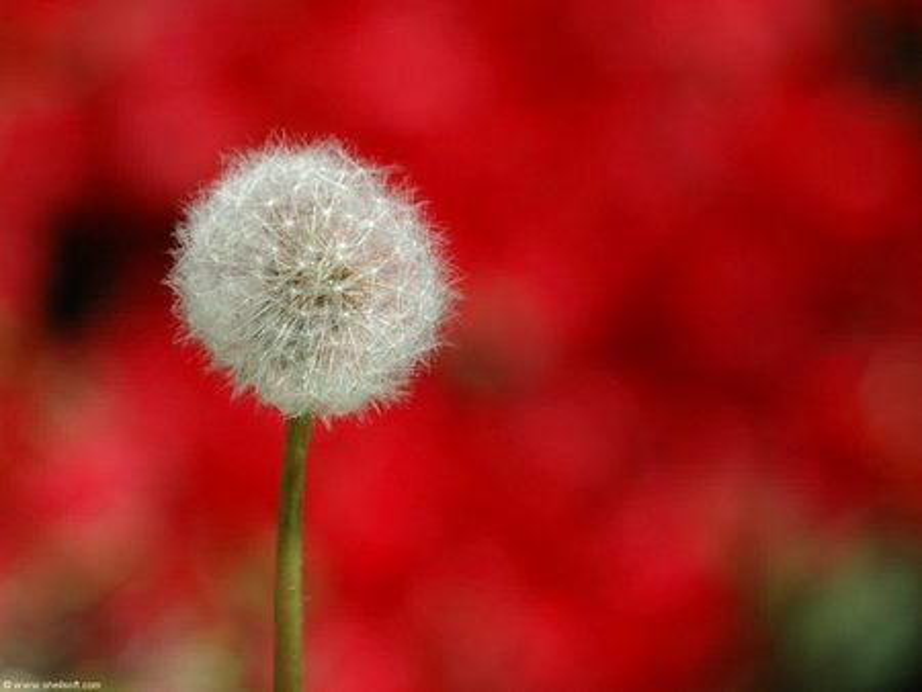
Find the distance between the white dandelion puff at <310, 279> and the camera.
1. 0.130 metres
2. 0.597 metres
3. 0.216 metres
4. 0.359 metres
4
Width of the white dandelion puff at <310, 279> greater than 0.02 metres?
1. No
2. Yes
2
